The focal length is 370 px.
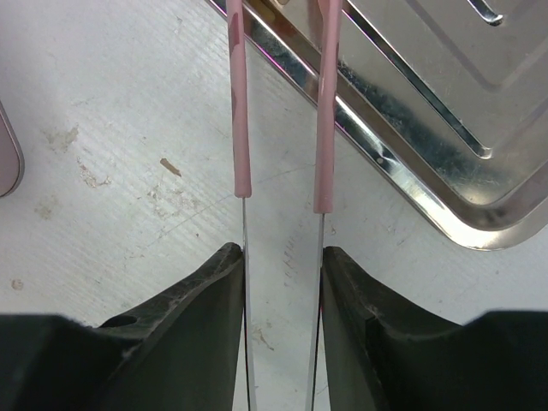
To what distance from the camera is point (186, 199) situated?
196 mm

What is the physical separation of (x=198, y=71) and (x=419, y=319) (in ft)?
0.50

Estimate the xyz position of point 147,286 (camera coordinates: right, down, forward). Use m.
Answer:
(-0.070, 0.045, 0.208)

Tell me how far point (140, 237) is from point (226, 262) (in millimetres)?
101

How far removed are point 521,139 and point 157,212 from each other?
0.634 feet

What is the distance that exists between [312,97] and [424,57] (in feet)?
0.19

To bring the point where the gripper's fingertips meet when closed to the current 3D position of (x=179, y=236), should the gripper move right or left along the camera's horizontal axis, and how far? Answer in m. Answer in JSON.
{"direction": "left", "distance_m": 0.054}

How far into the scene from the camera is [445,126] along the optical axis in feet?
0.60

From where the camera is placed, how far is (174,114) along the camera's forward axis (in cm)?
18.5

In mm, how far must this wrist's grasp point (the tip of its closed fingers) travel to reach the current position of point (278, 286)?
64

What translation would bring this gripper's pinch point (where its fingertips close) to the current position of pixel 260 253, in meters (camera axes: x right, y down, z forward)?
(-0.010, 0.008, 0.053)

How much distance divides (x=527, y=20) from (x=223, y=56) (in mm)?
146

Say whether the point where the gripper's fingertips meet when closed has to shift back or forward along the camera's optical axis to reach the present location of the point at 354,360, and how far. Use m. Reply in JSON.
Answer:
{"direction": "back", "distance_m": 0.073}

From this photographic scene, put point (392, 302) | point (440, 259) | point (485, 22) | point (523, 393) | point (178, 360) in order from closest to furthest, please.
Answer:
point (523, 393) → point (178, 360) → point (392, 302) → point (485, 22) → point (440, 259)

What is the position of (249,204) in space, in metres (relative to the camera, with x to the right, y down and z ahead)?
(-0.013, -0.001, 0.196)

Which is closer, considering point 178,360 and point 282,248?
point 178,360

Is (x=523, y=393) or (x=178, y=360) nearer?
(x=523, y=393)

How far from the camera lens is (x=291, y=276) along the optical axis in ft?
0.67

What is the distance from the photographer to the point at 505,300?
0.21m

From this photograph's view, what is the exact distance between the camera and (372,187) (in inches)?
7.58

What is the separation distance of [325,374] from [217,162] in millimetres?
140

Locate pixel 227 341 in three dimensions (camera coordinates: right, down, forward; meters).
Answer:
(-0.013, 0.039, 0.107)

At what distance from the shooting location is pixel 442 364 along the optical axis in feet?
0.14

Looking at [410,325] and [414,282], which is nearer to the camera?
[410,325]

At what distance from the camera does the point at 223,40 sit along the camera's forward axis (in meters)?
0.18

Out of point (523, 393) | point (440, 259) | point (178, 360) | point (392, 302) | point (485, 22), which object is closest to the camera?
point (523, 393)

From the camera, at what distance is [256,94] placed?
18.2 cm
